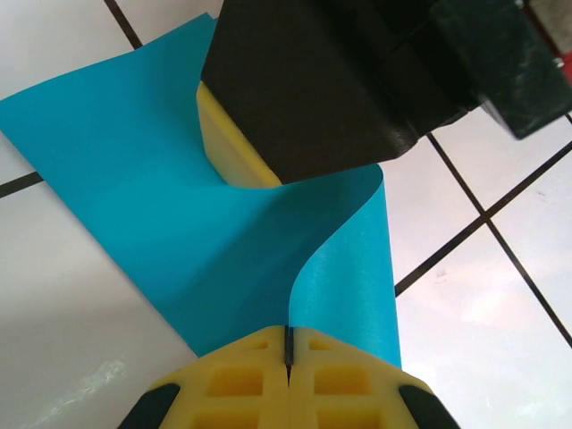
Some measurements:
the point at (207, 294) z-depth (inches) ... 4.6
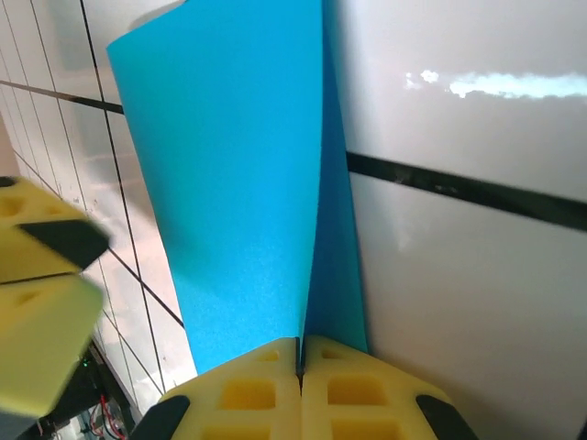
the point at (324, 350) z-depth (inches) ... 3.2
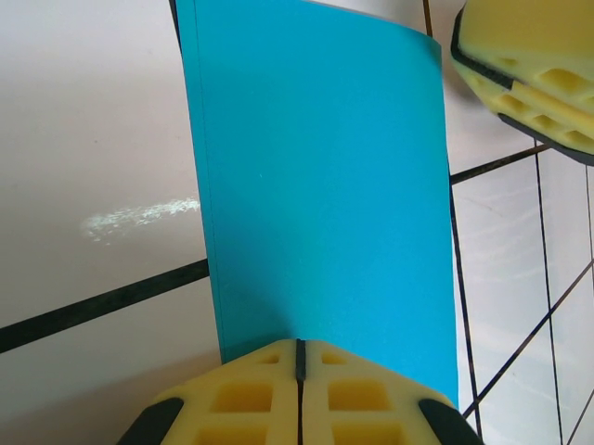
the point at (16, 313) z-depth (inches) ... 2.4
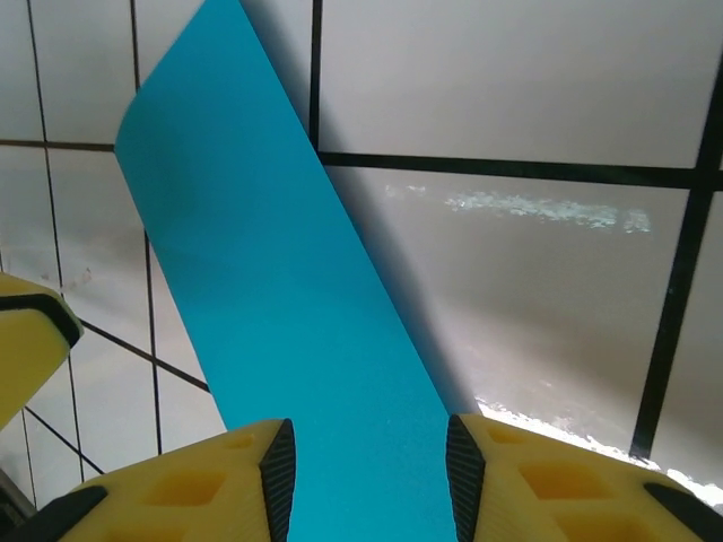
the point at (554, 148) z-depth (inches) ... 3.9
